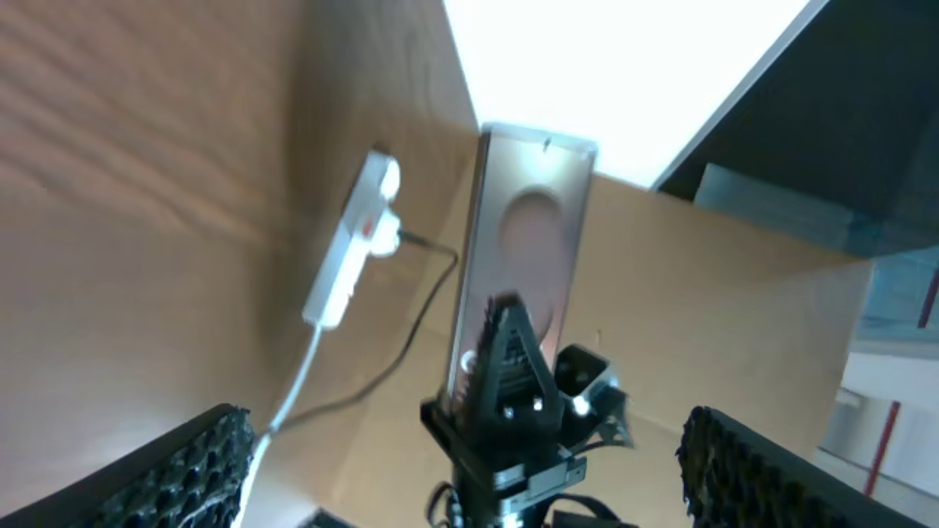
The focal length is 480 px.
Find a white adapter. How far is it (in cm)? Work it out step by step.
Position in the image: (370, 225)
Edges: (329, 328), (397, 164)
Span in the image = sqrt((397 - 329)^2 + (328 - 164)^2) = 178 px
Physical span ≈ 21.0 cm
Distance = focal length * physical span / span in the image = 480 * 21.0 / 178 = 56.6 cm
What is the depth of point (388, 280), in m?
0.785
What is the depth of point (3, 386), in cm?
24.6
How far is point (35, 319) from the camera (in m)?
0.248
